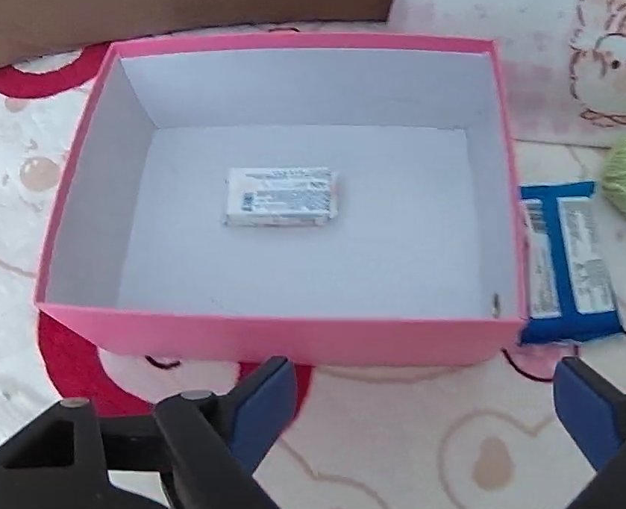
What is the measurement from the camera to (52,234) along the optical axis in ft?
1.053

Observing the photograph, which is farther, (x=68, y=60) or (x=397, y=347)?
(x=68, y=60)

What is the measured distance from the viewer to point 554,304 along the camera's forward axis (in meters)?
0.359

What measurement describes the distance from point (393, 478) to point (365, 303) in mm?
123

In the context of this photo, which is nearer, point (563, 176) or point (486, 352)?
point (486, 352)

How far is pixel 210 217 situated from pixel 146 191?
0.213ft

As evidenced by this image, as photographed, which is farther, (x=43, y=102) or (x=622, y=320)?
(x=43, y=102)

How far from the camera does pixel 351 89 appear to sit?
411 millimetres

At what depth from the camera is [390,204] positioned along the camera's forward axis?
16.58 inches

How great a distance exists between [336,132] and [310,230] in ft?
0.300

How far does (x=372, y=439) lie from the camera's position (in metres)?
0.351

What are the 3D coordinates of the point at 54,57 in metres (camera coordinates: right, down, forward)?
(-0.284, -0.203, 0.527)

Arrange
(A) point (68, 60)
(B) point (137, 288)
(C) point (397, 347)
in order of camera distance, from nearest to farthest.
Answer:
(C) point (397, 347)
(B) point (137, 288)
(A) point (68, 60)

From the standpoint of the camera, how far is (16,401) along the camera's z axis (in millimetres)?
379

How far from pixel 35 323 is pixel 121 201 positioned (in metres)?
0.121

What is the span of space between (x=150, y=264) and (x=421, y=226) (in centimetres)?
20.9

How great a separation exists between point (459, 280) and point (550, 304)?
67 millimetres

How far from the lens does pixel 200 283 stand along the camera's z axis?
1.343 ft

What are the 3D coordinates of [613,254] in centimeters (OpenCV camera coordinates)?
(23.0, 0.1, 38.8)

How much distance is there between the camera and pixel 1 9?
464 mm

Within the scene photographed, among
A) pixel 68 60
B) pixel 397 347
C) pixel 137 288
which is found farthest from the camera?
pixel 68 60

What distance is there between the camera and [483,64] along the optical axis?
36.4 centimetres

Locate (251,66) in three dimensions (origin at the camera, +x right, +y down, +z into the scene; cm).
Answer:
(-4.8, -13.5, 39.3)
